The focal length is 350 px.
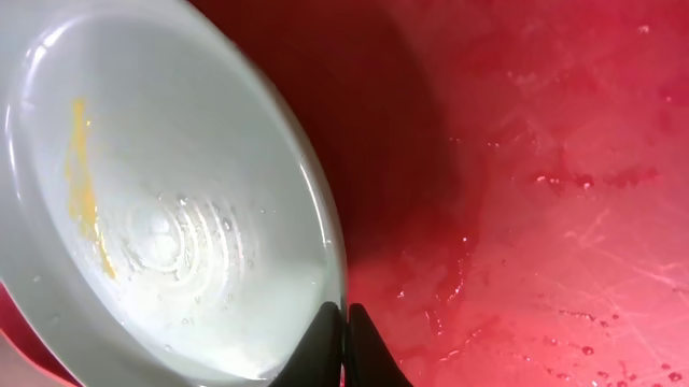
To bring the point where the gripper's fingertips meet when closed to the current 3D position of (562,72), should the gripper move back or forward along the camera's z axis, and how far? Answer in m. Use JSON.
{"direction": "back", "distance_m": 0.017}

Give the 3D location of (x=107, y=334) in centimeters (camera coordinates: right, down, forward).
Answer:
(-11.6, 7.1, 17.1)

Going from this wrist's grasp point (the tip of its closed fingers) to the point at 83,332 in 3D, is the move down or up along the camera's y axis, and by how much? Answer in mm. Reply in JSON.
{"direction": "down", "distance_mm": 35}

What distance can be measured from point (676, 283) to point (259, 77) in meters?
0.119

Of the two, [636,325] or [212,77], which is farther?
[212,77]

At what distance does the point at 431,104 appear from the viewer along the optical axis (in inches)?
3.56

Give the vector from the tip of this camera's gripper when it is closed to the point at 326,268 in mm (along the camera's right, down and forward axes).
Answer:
(-5, -10, 18)

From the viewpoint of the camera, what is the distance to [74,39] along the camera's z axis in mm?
125

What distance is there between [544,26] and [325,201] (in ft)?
0.232

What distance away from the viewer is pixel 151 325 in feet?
0.525

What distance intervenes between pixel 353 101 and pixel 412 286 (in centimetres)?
5.9

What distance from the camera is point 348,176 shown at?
4.16 inches

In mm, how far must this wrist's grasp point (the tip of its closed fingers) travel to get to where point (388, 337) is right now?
31

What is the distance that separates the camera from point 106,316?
17.0cm

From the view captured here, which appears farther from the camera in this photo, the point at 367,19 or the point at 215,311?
the point at 215,311

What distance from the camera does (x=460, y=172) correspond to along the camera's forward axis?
0.092 m

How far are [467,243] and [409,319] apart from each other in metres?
0.033

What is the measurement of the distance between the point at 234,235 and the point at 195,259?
0.95 inches

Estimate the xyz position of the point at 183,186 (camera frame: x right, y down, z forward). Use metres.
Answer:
(-0.058, -0.002, 0.128)

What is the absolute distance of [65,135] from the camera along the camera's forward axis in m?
0.145

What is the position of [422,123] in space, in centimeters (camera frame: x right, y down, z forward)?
(2.2, -1.8, 9.3)

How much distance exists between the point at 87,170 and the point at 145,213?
0.033 metres

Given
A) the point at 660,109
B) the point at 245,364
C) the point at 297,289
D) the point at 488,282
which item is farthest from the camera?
the point at 245,364

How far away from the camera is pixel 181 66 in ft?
0.369

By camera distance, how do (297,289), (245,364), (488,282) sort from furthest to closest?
(245,364) → (297,289) → (488,282)

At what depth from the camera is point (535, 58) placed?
0.079 metres

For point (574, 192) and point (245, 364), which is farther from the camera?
point (245, 364)
